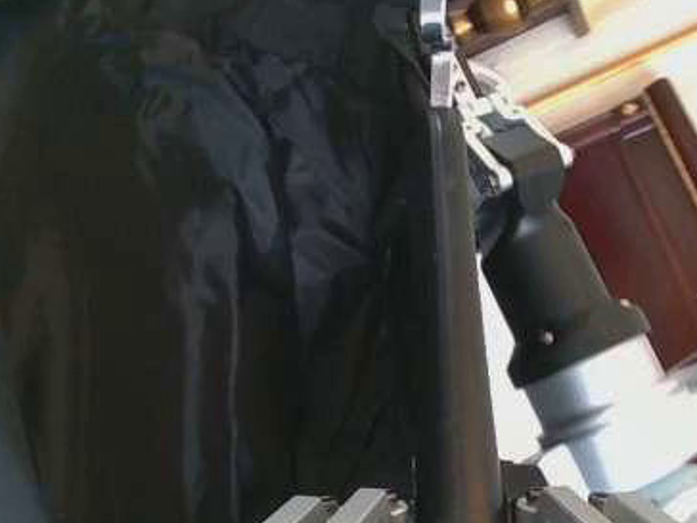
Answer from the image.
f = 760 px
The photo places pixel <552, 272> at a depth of 328 mm.
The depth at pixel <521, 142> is 330 mm.
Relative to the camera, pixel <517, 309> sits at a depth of 339 mm.
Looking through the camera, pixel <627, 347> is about 313 mm away.
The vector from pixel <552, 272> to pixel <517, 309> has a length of 24 mm.
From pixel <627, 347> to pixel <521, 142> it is 100 mm.
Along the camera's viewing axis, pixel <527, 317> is 335 mm out.
